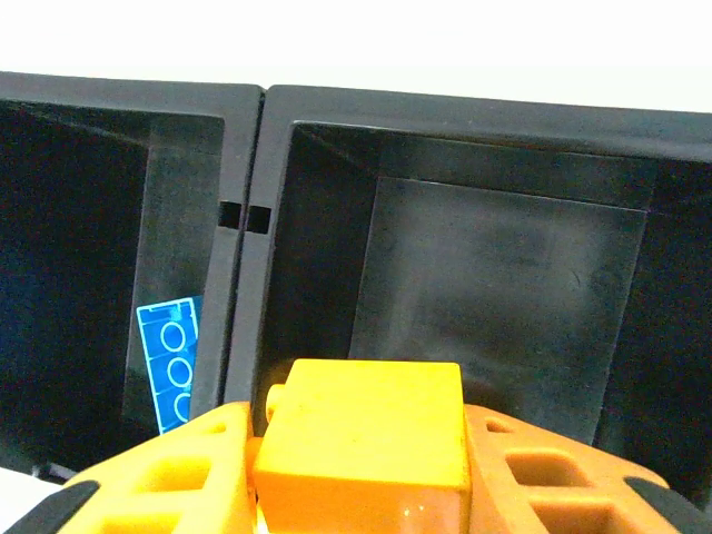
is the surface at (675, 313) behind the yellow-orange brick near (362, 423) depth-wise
Yes.
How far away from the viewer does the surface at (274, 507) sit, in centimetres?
6.9 centimetres.
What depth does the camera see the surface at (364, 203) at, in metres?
0.170 metres.
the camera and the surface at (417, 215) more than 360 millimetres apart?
No.
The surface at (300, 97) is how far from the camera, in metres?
0.108 metres.
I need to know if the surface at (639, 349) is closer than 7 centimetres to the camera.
No.
